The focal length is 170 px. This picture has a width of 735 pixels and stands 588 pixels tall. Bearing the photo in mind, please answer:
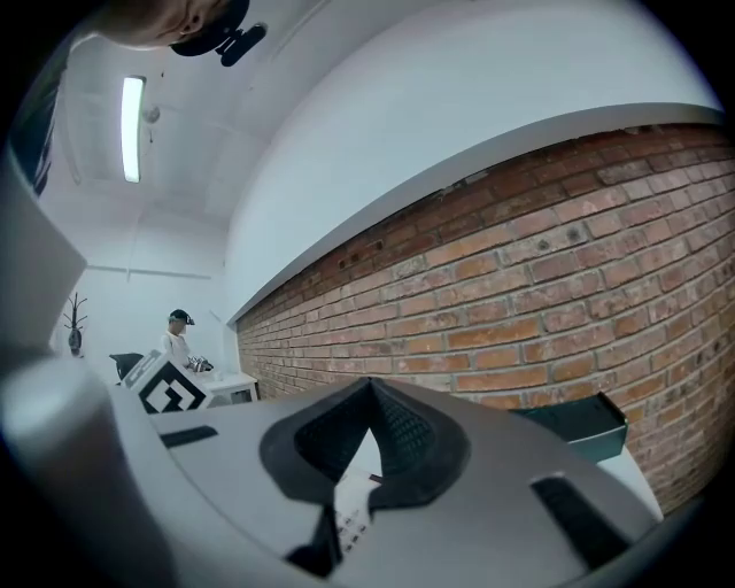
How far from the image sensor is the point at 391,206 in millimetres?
477

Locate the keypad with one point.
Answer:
(348, 511)

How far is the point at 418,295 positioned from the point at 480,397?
0.331 metres

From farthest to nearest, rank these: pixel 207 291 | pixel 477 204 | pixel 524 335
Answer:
pixel 207 291 > pixel 477 204 > pixel 524 335

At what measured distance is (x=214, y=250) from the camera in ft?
7.109

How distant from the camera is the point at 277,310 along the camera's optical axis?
112.2 centimetres

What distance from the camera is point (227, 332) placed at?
1.986 metres

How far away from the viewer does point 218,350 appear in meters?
1.862

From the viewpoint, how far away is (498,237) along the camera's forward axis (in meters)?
0.368

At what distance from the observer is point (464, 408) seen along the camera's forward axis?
0.067 m

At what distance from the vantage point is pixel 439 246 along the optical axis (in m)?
0.469

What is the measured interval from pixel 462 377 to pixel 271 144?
2.429 metres

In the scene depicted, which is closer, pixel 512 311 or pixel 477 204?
pixel 512 311

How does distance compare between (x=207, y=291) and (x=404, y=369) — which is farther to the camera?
(x=207, y=291)

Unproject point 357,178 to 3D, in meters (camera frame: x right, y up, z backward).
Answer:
(-0.036, 0.361, -0.487)

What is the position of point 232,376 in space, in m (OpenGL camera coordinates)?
(-1.594, -0.966, -1.605)

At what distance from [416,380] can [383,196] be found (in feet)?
1.764

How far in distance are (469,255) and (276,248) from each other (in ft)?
2.890
